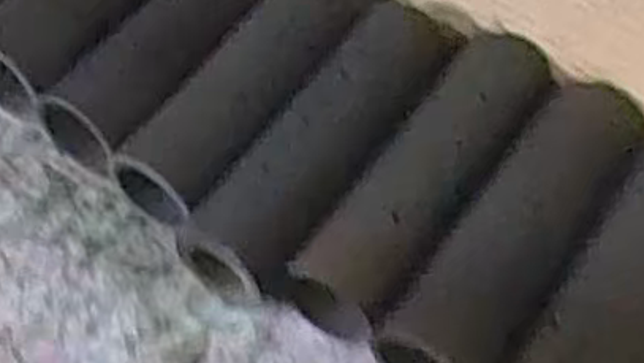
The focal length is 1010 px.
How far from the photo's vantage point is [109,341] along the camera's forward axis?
19.00 inches

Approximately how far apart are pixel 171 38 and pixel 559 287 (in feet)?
0.819

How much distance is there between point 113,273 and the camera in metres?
0.504

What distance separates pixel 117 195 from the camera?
1.729 feet

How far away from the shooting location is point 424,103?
1.703ft

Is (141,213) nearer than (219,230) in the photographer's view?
No

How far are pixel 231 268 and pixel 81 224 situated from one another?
0.340ft

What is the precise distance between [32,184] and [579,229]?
0.927 feet

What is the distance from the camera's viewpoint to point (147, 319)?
489 millimetres

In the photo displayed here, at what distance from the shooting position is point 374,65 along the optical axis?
52.8 cm

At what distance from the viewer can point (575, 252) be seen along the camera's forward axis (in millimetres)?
465

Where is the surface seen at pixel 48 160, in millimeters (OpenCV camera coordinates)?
(-148, -11, 545)

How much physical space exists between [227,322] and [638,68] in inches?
9.33

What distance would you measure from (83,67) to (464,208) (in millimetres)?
218

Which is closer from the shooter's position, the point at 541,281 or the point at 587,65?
the point at 541,281

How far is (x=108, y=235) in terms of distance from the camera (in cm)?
51.5

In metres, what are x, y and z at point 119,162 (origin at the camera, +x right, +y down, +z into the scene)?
(-0.099, -0.009, 0.491)

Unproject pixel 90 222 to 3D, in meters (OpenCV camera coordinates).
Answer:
(-0.119, 0.021, 0.520)

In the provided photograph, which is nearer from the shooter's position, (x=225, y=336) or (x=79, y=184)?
(x=225, y=336)

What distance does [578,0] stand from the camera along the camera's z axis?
497 mm
